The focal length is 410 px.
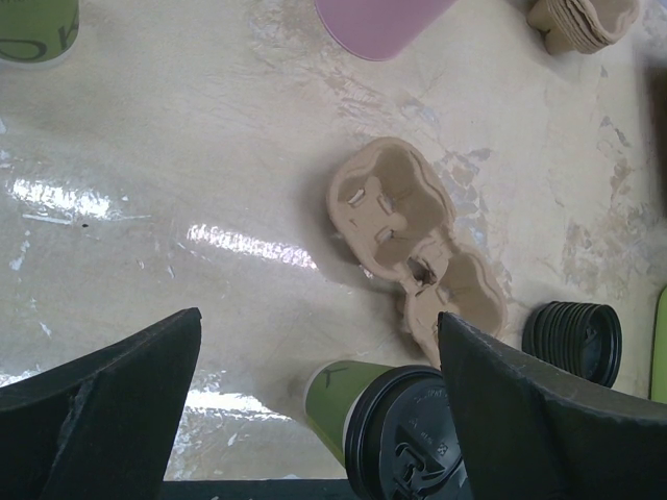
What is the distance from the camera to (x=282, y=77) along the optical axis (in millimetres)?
340

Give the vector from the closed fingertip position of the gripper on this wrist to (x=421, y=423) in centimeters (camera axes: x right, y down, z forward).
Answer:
(5.6, 7.5, 8.7)

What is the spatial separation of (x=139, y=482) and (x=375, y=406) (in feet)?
0.483

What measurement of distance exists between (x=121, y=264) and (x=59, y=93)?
120mm

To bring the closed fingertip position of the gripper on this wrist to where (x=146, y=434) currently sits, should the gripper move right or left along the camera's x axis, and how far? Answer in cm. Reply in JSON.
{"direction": "left", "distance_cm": 4.3}

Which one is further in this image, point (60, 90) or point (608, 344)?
point (608, 344)

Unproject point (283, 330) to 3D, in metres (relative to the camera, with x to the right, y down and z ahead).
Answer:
(-0.045, 0.062, 0.325)

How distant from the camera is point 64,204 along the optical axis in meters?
0.264

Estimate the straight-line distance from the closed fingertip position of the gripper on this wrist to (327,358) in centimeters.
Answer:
20.2

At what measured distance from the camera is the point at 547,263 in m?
0.471

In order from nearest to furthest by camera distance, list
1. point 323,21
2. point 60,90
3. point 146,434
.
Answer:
point 146,434
point 60,90
point 323,21

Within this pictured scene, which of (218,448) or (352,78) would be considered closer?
(218,448)

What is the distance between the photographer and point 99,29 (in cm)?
28.0

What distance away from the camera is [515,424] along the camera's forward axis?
84mm

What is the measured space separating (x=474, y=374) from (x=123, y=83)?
0.985 feet

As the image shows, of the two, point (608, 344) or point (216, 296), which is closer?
point (216, 296)

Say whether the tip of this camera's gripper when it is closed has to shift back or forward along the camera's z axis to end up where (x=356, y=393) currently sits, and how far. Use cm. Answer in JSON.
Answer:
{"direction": "forward", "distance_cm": 9.3}

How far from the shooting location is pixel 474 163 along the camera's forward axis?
0.431 meters

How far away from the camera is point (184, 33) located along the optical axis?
306 mm

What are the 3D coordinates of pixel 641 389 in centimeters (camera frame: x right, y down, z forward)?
(40.3, 18.1, 53.6)

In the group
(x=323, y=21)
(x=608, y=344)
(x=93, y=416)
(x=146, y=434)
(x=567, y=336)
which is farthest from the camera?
(x=608, y=344)

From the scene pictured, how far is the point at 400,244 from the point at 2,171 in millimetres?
284

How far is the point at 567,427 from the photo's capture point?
65 millimetres

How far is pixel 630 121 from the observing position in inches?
22.51

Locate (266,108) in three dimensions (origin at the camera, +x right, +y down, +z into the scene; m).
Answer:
(-0.060, -0.118, 0.331)

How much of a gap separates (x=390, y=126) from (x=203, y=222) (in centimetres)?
19.6

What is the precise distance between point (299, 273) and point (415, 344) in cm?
13.3
